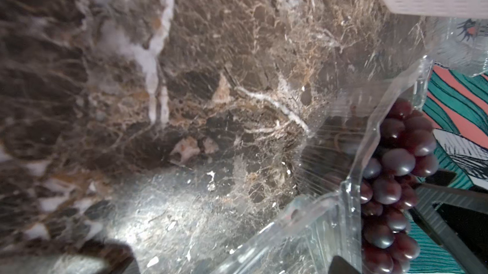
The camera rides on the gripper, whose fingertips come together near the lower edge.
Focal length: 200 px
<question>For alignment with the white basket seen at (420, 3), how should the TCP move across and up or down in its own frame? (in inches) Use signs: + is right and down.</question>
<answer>(6.7, -4.9)</answer>
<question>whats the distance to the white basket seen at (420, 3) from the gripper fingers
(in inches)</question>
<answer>10.2</answer>
